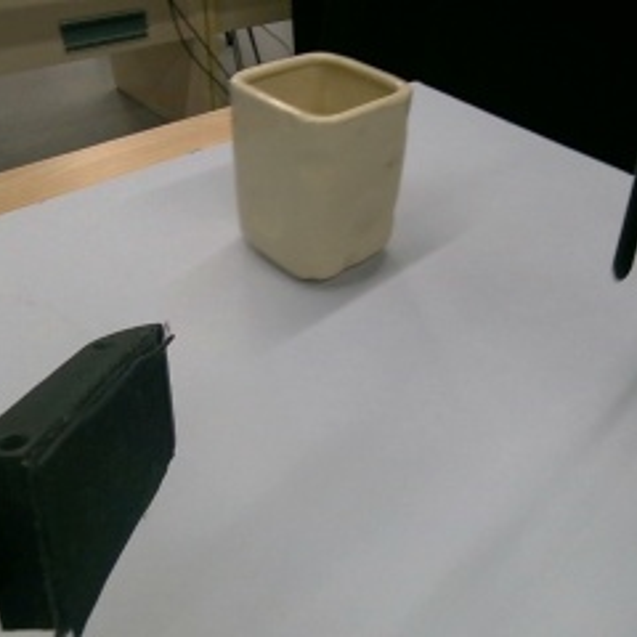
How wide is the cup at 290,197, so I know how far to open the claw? 9.6 centimetres
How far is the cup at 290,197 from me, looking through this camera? 31.3 centimetres
